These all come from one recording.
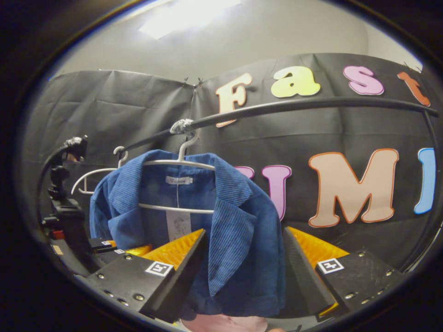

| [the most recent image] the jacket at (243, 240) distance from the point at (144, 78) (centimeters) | 116.6 |
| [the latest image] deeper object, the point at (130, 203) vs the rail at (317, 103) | point at (130, 203) |
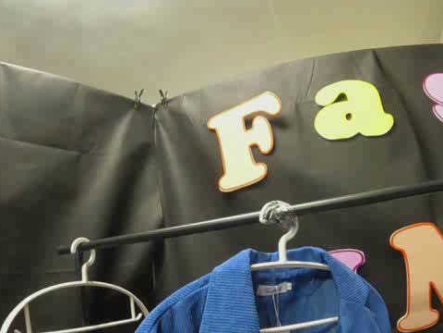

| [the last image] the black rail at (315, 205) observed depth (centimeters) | 37.4 |
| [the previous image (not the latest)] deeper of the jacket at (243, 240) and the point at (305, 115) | point at (305, 115) |
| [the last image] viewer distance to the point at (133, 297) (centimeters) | 54.7 |
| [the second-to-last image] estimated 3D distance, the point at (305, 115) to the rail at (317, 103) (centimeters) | 42.2 |
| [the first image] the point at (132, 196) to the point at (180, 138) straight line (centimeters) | 72.4 |
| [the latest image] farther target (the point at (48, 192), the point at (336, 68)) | point at (336, 68) |
